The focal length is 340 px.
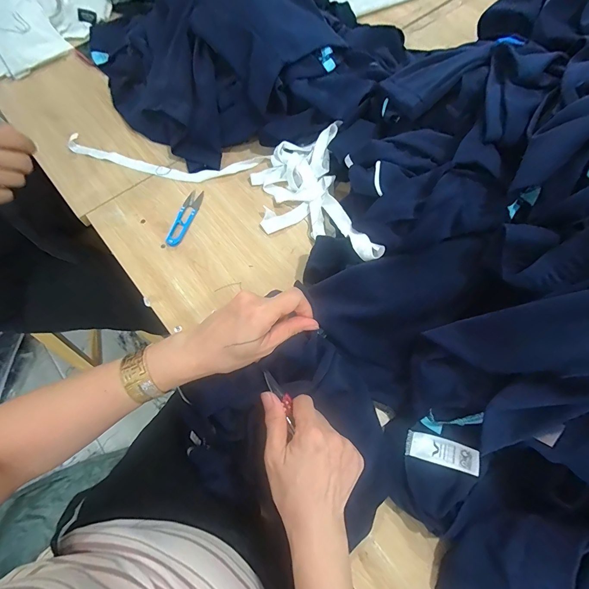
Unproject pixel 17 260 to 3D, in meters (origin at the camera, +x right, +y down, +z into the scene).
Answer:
(-0.477, -0.059, 0.584)

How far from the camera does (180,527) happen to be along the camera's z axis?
14.54 inches

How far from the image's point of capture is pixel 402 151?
1.507ft

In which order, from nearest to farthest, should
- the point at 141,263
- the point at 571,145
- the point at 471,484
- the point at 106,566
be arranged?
the point at 106,566
the point at 571,145
the point at 471,484
the point at 141,263

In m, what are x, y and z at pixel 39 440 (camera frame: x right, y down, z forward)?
(-0.223, 0.128, 0.296)

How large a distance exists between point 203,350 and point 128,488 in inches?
9.62

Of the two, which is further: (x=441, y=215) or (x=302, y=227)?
(x=302, y=227)

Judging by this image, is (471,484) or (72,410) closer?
(72,410)

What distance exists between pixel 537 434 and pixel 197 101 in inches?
26.83

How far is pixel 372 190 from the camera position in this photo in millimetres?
464

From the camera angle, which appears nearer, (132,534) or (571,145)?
(571,145)

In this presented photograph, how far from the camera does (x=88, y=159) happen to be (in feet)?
2.15

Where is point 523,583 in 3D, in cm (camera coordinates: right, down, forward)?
(22.5, 28.3, 33.2)

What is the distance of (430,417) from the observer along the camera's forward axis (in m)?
0.40

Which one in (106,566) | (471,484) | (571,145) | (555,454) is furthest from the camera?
(471,484)

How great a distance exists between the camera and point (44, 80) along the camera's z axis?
2.430ft

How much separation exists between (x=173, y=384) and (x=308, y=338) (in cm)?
18.1

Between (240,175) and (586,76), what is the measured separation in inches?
19.04

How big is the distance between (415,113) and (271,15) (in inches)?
11.52

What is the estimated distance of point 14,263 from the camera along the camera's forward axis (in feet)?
1.91

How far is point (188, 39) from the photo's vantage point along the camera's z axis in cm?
58.1

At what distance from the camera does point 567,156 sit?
1.023 ft

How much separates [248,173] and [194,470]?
0.49 meters
